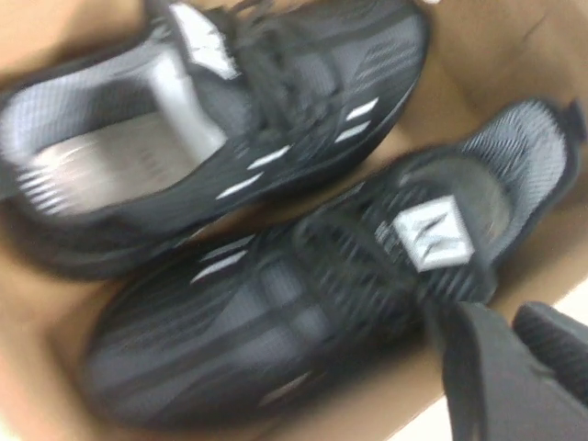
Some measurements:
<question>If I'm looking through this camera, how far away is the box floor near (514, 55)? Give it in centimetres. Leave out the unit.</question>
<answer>31.0</answer>
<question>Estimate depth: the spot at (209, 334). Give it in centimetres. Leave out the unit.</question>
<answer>23.6</answer>
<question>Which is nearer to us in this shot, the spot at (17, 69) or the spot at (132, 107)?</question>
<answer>spot at (17, 69)</answer>
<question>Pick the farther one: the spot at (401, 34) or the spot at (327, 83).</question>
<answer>spot at (401, 34)</answer>
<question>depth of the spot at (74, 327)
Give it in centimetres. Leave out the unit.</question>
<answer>27.2</answer>
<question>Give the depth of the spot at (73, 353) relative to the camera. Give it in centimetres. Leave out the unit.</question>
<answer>26.8</answer>
